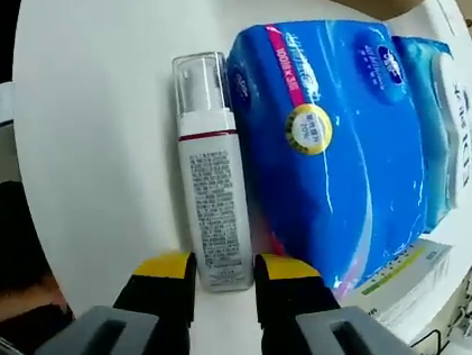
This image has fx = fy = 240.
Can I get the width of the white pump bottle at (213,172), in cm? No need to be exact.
~3 cm
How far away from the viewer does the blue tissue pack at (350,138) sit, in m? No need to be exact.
~0.08 m
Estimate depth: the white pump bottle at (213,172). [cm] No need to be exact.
~10 cm
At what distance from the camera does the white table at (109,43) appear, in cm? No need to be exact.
~13 cm
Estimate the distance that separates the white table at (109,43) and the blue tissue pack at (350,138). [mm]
~144 mm
